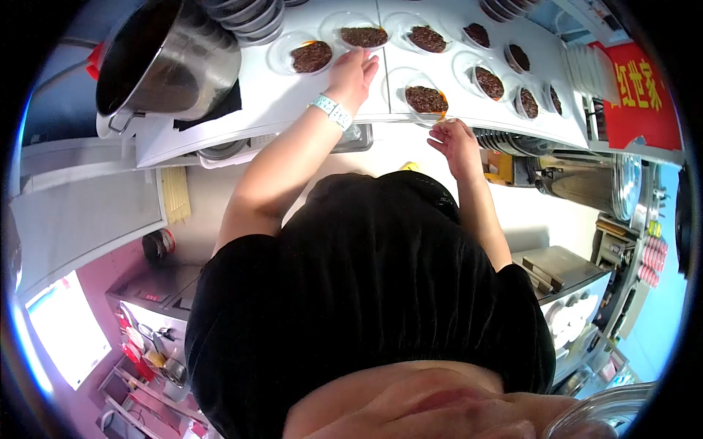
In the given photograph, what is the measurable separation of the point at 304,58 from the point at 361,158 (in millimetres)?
1084

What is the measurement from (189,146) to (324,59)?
0.36 meters

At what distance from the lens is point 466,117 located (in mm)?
383

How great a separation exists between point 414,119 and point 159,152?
2.054ft

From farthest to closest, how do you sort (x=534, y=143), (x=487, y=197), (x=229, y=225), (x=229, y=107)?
(x=534, y=143)
(x=229, y=107)
(x=487, y=197)
(x=229, y=225)

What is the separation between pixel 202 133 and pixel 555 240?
2.45 m

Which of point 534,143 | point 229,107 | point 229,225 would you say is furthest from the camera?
point 534,143

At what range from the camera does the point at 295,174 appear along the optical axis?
304 mm

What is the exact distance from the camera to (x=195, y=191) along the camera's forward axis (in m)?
1.38

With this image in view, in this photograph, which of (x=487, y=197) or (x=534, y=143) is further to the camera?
(x=534, y=143)

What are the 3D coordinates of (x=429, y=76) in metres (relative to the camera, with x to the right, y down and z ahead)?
(0.159, -0.289, 0.361)

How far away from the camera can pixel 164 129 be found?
390 millimetres

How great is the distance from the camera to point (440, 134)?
1.253 feet

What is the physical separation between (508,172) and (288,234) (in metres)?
1.17

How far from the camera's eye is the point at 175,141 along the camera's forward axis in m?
0.40

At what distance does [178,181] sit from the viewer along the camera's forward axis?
1209 mm

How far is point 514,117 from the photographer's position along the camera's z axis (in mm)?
373

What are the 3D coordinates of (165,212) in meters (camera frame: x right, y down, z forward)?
(-1.194, -0.063, 1.098)

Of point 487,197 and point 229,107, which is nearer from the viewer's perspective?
point 487,197

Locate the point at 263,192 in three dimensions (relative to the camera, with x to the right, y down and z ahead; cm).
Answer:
(-11.7, -4.0, 28.8)

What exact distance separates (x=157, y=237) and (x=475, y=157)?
6.633 feet

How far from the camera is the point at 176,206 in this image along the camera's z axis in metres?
1.19

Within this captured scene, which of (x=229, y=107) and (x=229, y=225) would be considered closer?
(x=229, y=225)
